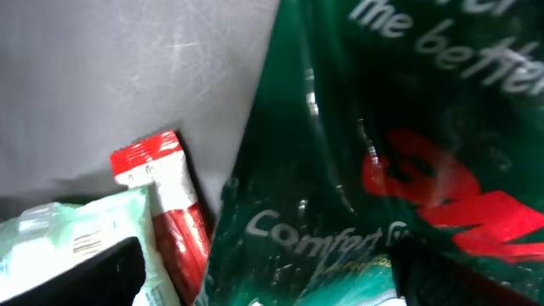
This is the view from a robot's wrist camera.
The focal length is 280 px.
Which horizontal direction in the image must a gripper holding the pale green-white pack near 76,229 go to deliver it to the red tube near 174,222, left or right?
right

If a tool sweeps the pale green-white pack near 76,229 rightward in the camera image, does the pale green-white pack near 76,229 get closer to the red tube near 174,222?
yes

